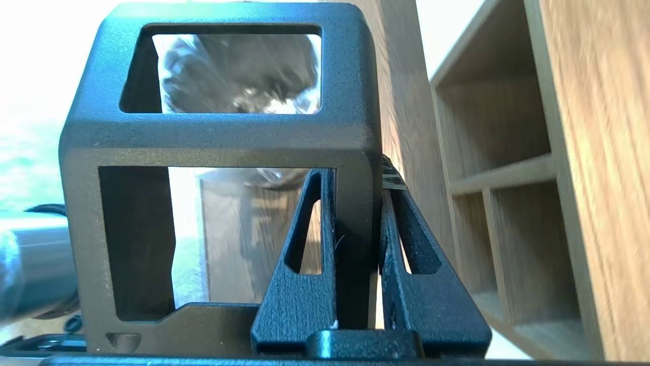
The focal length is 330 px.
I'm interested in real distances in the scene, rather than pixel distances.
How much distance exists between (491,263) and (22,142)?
96.0 centimetres

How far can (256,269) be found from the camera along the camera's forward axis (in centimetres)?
65.4

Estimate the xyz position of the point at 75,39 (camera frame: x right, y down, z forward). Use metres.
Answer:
(-0.551, -0.323, 0.716)

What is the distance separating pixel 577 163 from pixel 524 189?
14.2 centimetres

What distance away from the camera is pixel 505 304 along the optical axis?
38.7 centimetres

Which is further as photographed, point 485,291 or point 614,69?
point 485,291

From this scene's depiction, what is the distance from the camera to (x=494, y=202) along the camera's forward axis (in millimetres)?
393

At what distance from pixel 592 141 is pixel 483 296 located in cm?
31.1

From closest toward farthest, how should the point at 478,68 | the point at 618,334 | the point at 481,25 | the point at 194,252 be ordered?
the point at 618,334 < the point at 481,25 < the point at 478,68 < the point at 194,252

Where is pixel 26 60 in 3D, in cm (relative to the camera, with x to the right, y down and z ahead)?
(-65.8, -27.5, 71.5)

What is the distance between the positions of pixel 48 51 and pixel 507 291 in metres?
0.988

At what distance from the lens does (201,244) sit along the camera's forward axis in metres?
0.661

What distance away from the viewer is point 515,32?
369 millimetres

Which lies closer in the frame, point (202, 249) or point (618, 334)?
point (618, 334)

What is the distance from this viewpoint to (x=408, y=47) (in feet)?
2.216

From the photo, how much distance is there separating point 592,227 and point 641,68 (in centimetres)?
14.1

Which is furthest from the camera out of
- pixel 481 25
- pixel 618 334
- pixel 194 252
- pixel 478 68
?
pixel 194 252

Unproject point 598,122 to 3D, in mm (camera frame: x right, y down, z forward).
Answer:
(229, -52, 265)

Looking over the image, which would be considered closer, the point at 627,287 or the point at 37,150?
the point at 627,287

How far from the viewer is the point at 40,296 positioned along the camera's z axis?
543mm

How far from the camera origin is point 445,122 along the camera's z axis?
53.1cm

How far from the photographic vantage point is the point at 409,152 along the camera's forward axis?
657 mm

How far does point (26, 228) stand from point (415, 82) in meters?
0.750
